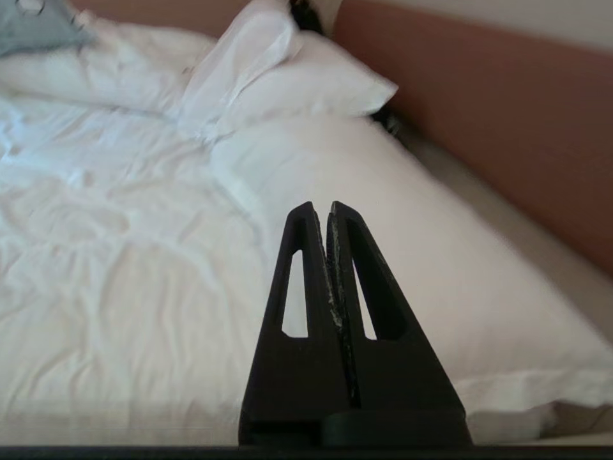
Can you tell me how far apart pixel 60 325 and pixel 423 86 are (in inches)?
41.81

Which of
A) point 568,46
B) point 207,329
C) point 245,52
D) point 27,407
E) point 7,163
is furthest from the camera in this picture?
point 245,52

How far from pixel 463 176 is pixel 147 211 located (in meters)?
0.750

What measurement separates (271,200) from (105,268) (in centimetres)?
29.4

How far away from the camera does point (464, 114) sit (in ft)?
3.285

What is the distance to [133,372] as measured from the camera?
1.680ft

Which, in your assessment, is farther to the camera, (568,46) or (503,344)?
(568,46)

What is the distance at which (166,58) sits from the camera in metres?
1.408

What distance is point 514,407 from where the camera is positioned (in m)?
0.487

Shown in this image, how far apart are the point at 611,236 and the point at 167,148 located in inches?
38.45

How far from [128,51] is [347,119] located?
0.797 m

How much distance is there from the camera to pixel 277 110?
1049mm

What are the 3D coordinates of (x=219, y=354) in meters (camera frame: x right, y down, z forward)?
(-0.119, 0.170, 0.557)

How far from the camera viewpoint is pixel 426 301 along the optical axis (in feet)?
1.585

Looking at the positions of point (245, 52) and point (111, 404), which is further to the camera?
point (245, 52)

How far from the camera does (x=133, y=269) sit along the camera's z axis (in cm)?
64.6

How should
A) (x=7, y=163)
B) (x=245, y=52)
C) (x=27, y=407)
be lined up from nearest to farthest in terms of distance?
(x=27, y=407) < (x=7, y=163) < (x=245, y=52)

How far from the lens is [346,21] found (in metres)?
1.734

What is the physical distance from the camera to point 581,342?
1.624 feet

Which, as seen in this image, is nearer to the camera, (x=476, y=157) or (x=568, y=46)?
(x=568, y=46)

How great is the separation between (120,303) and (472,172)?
31.97 inches

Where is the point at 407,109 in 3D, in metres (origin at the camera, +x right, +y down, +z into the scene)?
(0.305, -0.365, 1.253)

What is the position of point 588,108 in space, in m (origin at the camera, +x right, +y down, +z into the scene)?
(0.470, -0.203, 0.693)
